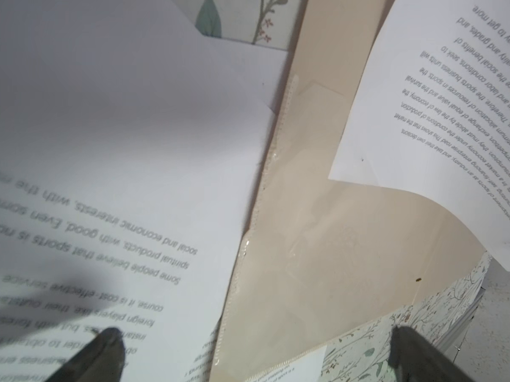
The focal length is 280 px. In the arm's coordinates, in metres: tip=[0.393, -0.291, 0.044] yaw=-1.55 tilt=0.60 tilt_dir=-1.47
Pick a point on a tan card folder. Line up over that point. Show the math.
Tan card folder: pixel (349, 251)
Going straight down, the gripper lands at: (207, 271)
Error right in the picture ≈ 0.100 m
Error up in the picture ≈ -0.033 m, after correcting for the viewing angle (in raw pixels, the point is above the landing spot)
Picture right, in the arm's axes = (cos(yaw), sin(yaw)) = (cos(-1.55), sin(-1.55)) = (0.021, -1.000)
Picture up, in the arm's axes = (-sin(yaw), cos(yaw)) = (1.000, 0.021)
Move = error right × picture right + error up × picture up = 0.100 × (0.021, -1.000) + (-0.033) × (1.000, 0.021) = (-0.031, -0.101) m
Goal = tip + move = (0.393, -0.291) + (-0.031, -0.101) = (0.362, -0.392) m
Length of the move = √((-0.031)² + (-0.101)²) = 0.106 m
Lined up to begin with (within 0.02 m)? 0.106 ≥ 0.02, so no
